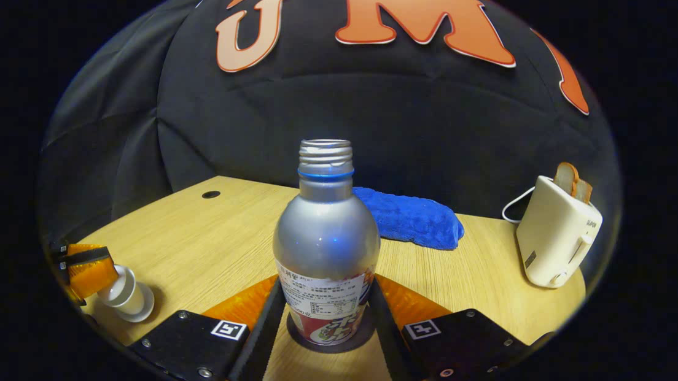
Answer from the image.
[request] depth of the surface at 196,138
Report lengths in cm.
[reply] About 45.1 cm.
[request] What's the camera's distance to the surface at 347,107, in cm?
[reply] About 32.2 cm.
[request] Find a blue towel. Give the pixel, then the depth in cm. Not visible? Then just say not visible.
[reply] 409,218, 28.5 cm
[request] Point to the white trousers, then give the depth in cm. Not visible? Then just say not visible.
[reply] not visible
